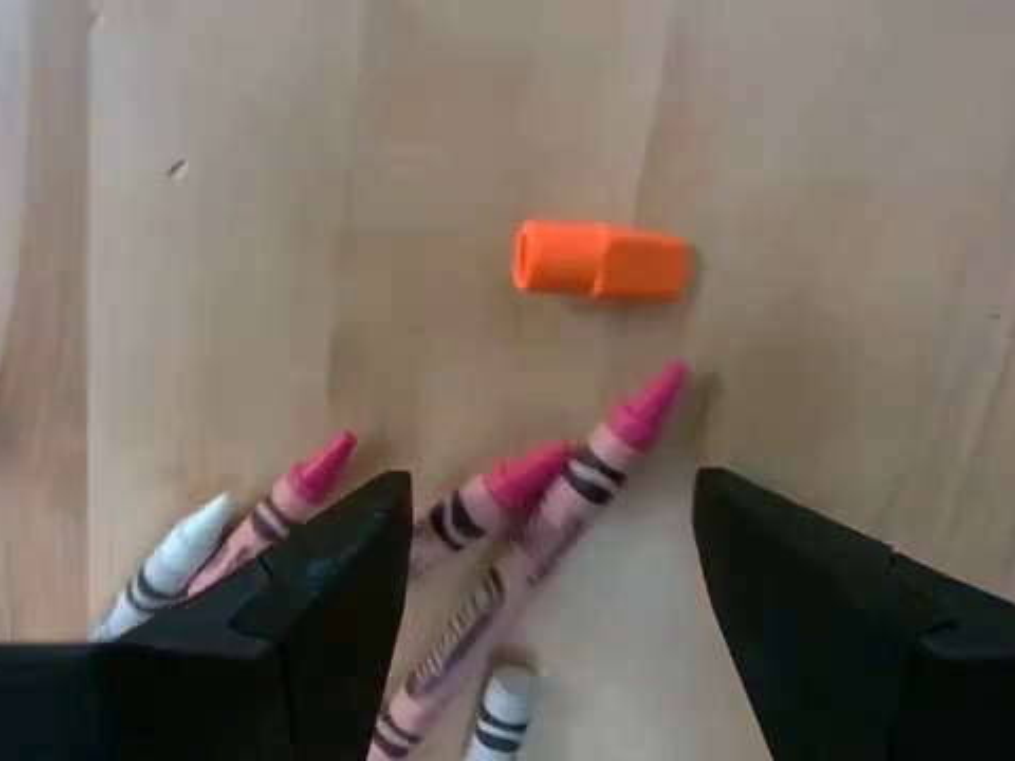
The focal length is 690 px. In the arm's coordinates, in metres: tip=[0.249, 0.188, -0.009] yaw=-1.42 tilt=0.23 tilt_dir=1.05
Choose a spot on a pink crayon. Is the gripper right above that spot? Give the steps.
Pink crayon: at (580, 493)
Going straight down, the gripper lands at: (560, 503)
Offset right in the image: about 0.003 m
Offset up in the image: about 0.002 m
Image right, in the arm's axes = (cos(yaw), sin(yaw)) = (cos(-1.42), sin(-1.42)) = (0.150, -0.989)
Image up, in the arm's axes = (-sin(yaw), cos(yaw)) = (0.989, 0.150)
Move = offset right * image right + offset up * image up = 0.003 * (0.150, -0.989) + 0.002 * (0.989, 0.150) = (0.002, -0.003) m
Goal = tip + move = (0.249, 0.188) + (0.002, -0.003) = (0.251, 0.185) m
Length of the move = sqrt(0.002^2 + (-0.003)^2) = 0.004 m
Lined up (within 0.02 m)? 0.004 < 0.02, so yes
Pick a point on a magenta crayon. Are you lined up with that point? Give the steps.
Magenta crayon: at (489, 504)
Going straight down, the gripper lands at: (560, 503)
Offset right in the image: about -0.011 m
Offset up in the image: about -0.001 m
Image right, in the arm's axes = (cos(yaw), sin(yaw)) = (cos(-1.42), sin(-1.42)) = (0.150, -0.989)
Image up, in the arm's axes = (-sin(yaw), cos(yaw)) = (0.989, 0.150)
Move = offset right * image right + offset up * image up = -0.011 * (0.150, -0.989) + (-0.001) * (0.989, 0.150) = (-0.003, 0.011) m
Goal = tip + move = (0.249, 0.188) + (-0.003, 0.011) = (0.246, 0.199) m
Length of the move = sqrt((-0.003)^2 + 0.011^2) = 0.011 m
Lined up (within 0.02 m)? 0.011 < 0.02, so yes
